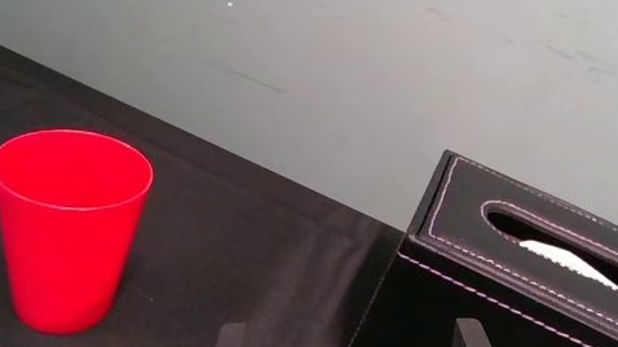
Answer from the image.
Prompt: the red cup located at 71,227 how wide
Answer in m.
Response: My estimate is 0.056 meters.

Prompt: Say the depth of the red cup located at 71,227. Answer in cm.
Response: It's roughly 20.0 centimeters from the lens.

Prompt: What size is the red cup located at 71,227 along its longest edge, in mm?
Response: Somewhere around 94 millimeters.

